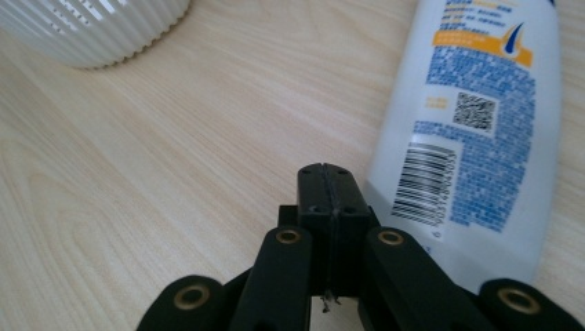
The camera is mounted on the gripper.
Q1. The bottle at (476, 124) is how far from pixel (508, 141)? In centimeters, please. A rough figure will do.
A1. 1 cm

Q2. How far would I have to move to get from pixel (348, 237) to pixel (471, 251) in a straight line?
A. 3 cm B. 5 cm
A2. B. 5 cm

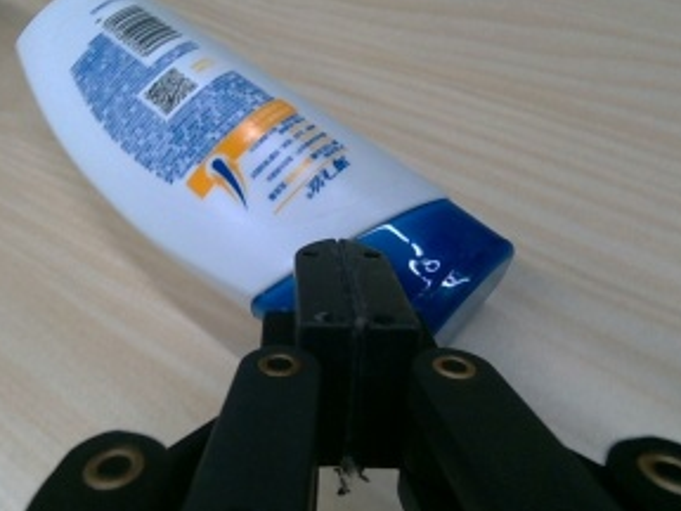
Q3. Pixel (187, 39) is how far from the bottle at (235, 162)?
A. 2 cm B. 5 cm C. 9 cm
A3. B. 5 cm

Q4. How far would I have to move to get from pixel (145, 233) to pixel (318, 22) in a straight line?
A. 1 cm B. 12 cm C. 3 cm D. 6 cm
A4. B. 12 cm

